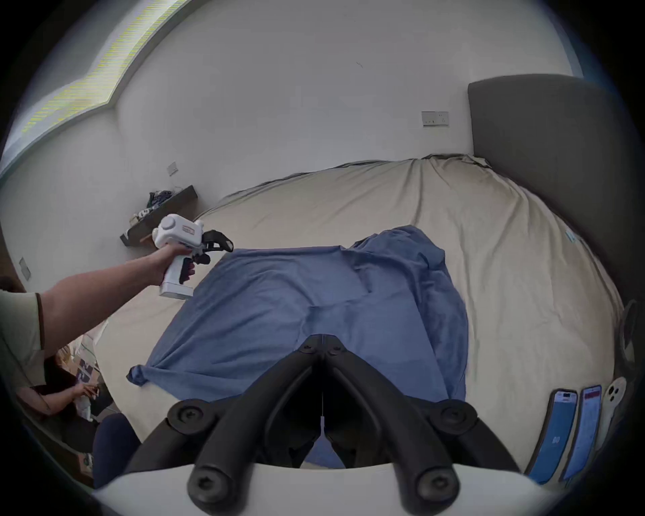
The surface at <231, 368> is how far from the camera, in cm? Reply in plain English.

From the lens, the surface at <231, 368> is about 26.7 centimeters away.

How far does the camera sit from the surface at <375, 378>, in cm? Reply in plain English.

The estimated depth of the surface at <375, 378> from the camera is 6.6 centimeters.

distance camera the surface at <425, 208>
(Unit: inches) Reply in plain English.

The range from the camera to the surface at <425, 208> is 19.9 inches.

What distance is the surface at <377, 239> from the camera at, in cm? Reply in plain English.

The camera is separated from the surface at <377, 239> by 40.7 centimeters.

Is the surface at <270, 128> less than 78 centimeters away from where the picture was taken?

no

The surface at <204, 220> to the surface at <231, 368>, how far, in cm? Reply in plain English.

A string stretched from the surface at <204, 220> to the surface at <231, 368> would measure 111.0 centimeters.

